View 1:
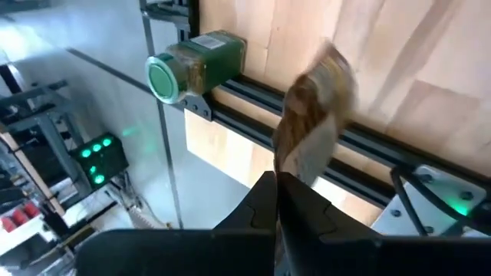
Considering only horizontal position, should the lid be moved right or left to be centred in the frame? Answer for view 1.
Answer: Right
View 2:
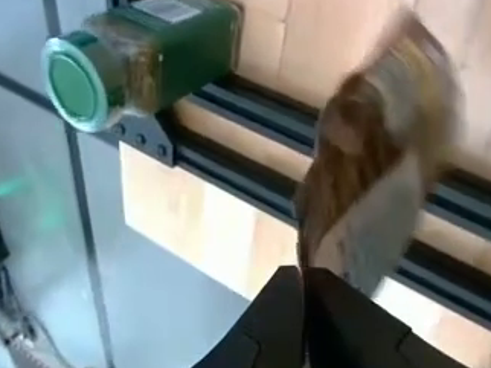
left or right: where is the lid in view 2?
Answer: Left
